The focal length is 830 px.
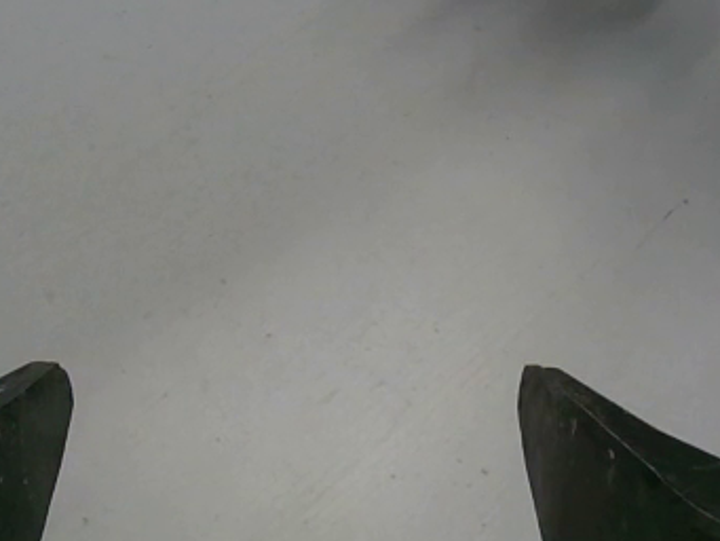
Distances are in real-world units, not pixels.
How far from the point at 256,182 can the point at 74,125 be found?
114 mm

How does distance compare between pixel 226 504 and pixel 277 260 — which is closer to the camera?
pixel 226 504

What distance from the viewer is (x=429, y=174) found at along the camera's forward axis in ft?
1.484

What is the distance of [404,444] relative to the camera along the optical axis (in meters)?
0.382

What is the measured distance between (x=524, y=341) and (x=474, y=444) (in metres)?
0.059

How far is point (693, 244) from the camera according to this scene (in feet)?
1.421

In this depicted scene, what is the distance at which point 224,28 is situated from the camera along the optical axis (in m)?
0.502

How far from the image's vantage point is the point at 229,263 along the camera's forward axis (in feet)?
1.400

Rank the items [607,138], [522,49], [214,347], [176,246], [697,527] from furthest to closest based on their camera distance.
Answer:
1. [522,49]
2. [607,138]
3. [176,246]
4. [214,347]
5. [697,527]

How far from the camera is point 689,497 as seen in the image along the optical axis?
0.282 ft

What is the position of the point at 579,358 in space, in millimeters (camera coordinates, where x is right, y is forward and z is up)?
(105, 403, -42)

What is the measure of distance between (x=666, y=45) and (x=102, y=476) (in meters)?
0.393

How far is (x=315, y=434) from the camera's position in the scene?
384 millimetres

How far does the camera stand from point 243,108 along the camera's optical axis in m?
0.474

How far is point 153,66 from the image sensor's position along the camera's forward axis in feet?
1.601

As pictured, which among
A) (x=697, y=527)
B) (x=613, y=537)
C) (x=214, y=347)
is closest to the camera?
(x=697, y=527)

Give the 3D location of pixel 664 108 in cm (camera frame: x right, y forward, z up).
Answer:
(17.0, 47.3, 9.0)

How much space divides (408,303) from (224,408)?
10.4 centimetres

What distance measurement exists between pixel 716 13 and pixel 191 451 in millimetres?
397

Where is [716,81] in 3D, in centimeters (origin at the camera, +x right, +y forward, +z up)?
(20.3, 48.2, 10.7)

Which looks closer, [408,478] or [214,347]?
[408,478]

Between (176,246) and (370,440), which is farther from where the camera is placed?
(176,246)

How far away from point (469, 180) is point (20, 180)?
247 millimetres
